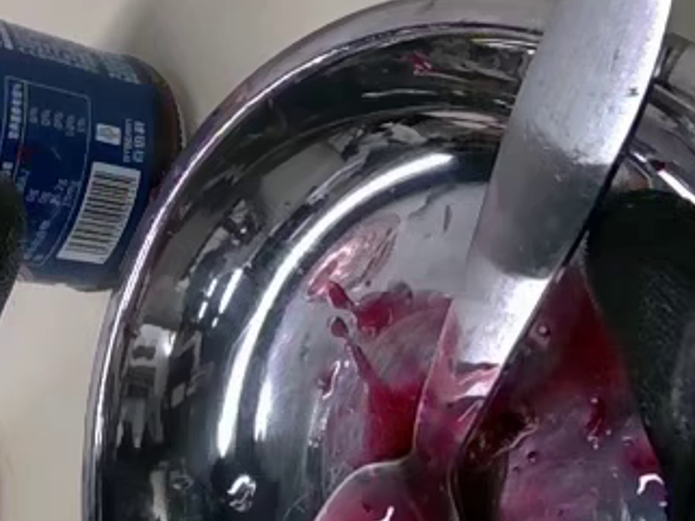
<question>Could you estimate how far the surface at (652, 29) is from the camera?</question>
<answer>9.5 centimetres</answer>
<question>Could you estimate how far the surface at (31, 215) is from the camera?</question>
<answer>16.8 centimetres</answer>
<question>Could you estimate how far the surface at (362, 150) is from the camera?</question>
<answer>14.7 centimetres</answer>
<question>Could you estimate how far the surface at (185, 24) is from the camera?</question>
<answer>20.3 centimetres</answer>
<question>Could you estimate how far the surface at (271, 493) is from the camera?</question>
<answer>16.4 centimetres</answer>
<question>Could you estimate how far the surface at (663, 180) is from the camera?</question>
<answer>11.2 centimetres</answer>
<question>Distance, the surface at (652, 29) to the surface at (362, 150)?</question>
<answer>6.0 centimetres</answer>
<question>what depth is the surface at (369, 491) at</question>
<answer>13.6 centimetres</answer>
